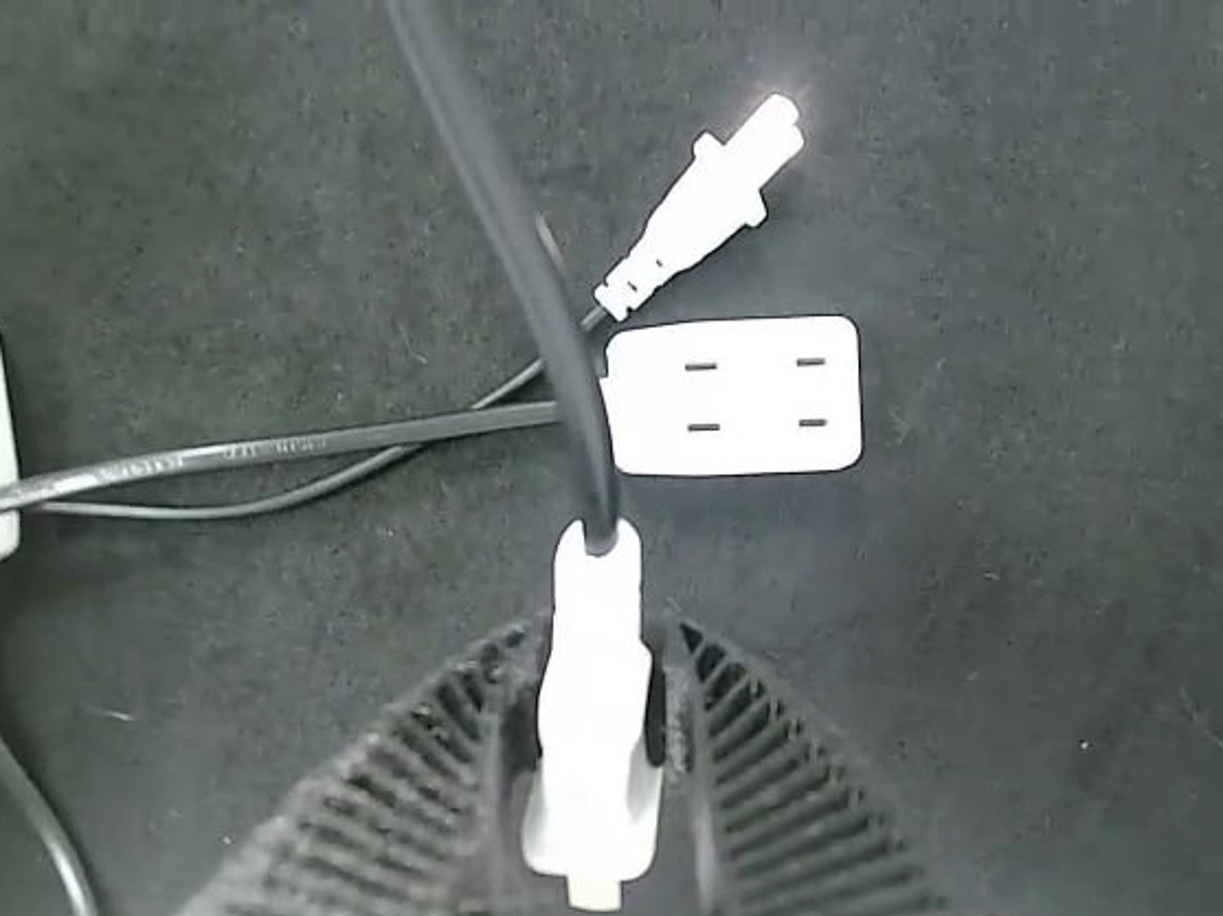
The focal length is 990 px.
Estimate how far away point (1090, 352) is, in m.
0.212
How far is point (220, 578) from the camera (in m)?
0.205
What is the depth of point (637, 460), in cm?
19.4
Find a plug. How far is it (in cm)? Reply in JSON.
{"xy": [591, 728], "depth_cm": 11.8}
